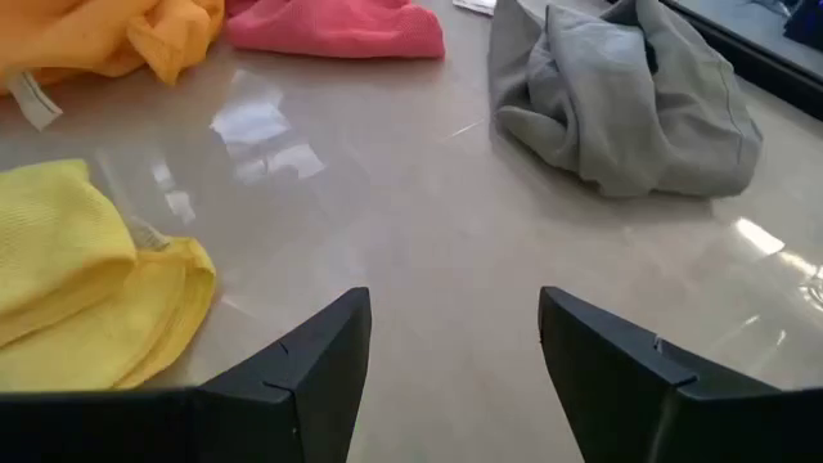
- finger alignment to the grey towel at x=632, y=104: Right by 10.5 cm and up by 4.2 cm.
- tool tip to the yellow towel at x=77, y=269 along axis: 5.7 cm.
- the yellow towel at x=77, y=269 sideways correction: Left by 15.0 cm.
